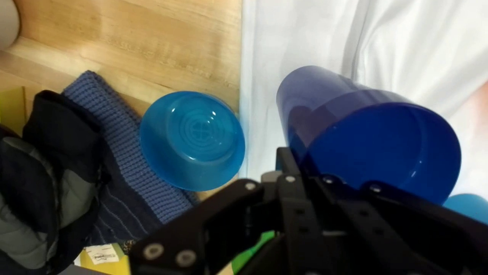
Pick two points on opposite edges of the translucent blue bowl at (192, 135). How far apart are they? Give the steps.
True size: about 12.1 cm
Edges: (140, 130), (244, 151)
Apparent size = sqrt((244 - 140)^2 + (151 - 130)^2) = 106 px
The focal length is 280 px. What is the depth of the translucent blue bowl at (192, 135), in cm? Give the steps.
Depth = focal length * true size / apparent size = 280 * 12.1 / 106 = 32.0 cm
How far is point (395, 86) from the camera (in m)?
0.30
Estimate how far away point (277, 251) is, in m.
0.09
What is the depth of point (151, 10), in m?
0.30
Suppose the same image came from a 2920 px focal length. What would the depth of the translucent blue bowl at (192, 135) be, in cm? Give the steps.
Depth = focal length * true size / apparent size = 2920 * 12.1 / 106 = 333.3 cm
